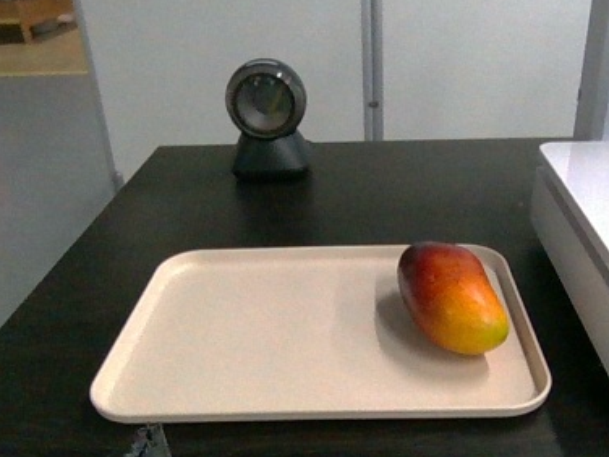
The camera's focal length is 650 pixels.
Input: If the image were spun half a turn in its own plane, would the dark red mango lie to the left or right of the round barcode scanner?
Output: Left
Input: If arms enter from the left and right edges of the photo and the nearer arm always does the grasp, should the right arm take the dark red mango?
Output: Yes
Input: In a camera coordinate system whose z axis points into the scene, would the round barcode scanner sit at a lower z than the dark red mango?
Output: No
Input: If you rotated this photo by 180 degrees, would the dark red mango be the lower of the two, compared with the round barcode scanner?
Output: No
